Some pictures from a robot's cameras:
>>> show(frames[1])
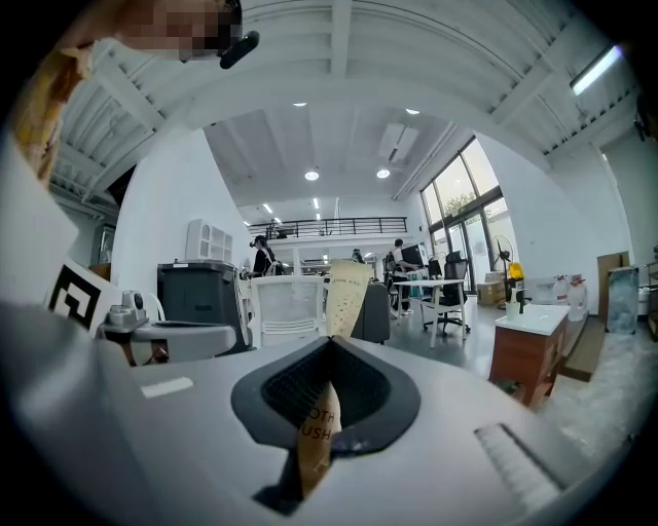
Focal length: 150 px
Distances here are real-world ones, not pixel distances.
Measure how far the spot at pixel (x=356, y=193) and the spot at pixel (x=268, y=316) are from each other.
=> 652 centimeters
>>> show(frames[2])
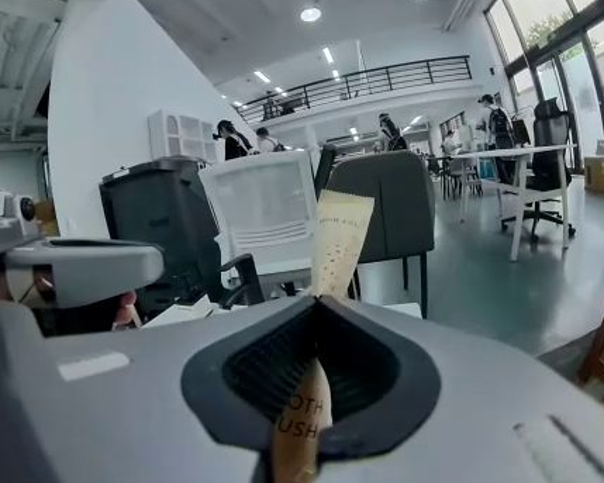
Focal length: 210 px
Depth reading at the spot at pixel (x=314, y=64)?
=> 467 centimeters
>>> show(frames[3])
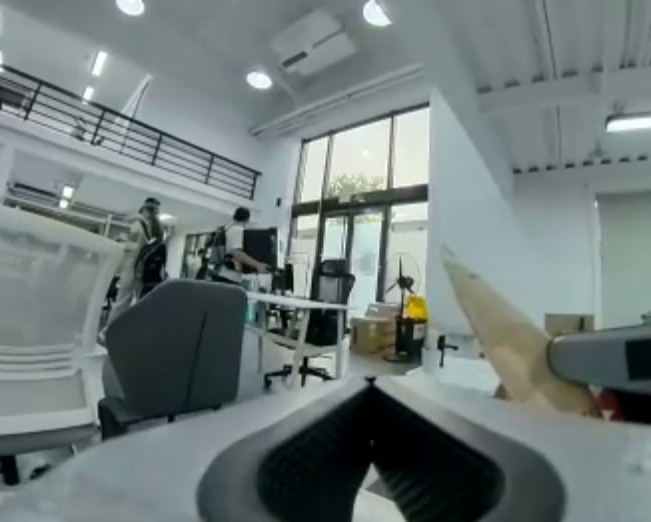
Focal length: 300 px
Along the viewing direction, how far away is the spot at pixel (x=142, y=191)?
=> 508 centimeters
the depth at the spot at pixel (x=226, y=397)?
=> 95 centimeters
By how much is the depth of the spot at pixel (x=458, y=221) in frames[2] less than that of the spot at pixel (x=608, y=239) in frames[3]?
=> 81 centimeters
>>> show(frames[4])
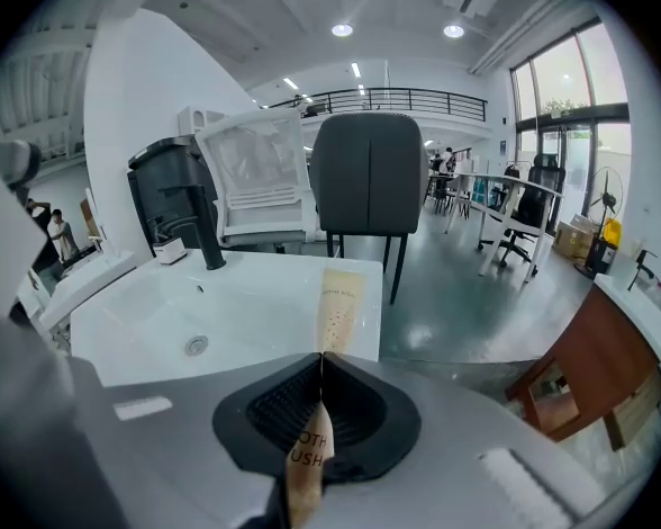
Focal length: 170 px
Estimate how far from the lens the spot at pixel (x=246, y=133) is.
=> 49 centimeters
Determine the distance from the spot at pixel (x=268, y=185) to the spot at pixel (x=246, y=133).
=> 22 centimeters
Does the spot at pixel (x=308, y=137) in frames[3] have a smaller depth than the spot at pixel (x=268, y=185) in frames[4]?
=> no
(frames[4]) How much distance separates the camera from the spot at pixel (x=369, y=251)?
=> 151 centimeters
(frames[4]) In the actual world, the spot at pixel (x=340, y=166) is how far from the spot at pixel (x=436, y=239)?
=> 172 centimeters
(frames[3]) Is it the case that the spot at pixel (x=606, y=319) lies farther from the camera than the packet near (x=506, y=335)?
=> yes
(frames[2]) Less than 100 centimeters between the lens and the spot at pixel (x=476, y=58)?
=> no
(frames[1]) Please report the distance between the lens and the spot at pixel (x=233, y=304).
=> 112 centimeters
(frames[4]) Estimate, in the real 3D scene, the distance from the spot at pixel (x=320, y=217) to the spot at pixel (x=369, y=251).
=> 96 centimeters
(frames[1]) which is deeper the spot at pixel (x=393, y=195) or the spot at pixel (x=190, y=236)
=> the spot at pixel (x=393, y=195)
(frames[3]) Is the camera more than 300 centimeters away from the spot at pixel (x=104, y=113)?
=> yes
